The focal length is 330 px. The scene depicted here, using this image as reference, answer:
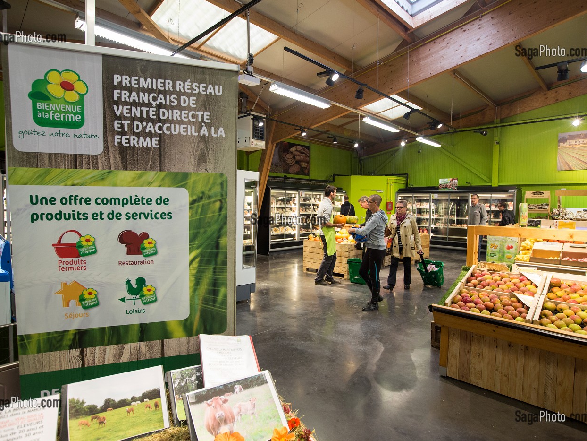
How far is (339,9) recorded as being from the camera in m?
5.82

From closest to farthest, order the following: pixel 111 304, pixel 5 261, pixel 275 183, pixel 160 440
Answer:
pixel 160 440 → pixel 111 304 → pixel 5 261 → pixel 275 183

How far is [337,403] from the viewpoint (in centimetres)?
268

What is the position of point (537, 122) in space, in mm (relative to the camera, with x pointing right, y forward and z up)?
(7977, 10796, 3212)

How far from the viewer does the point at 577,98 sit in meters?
10.5

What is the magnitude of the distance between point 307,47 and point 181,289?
21.4ft

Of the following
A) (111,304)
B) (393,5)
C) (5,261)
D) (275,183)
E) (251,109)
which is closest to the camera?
(111,304)

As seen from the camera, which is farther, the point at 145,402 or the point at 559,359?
the point at 559,359

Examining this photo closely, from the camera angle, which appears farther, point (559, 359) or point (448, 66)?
point (448, 66)

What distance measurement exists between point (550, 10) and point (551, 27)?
0.25 meters

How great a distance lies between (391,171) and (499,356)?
13.1 m

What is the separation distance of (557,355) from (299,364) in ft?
7.11

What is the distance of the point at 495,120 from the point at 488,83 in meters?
2.31

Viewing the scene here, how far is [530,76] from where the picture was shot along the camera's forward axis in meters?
9.90

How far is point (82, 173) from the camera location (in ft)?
3.96

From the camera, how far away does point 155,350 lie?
1346mm

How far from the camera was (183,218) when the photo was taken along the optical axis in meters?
1.34

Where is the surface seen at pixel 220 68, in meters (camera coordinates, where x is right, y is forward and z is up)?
(-0.31, 1.36, 0.64)

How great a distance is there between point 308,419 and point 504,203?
1152 cm

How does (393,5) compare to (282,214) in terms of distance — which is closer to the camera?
(393,5)

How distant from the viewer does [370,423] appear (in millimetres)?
2451

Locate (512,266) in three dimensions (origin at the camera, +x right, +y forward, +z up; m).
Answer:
(2.76, 4.16, -0.58)

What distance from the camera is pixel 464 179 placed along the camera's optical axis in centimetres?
1290
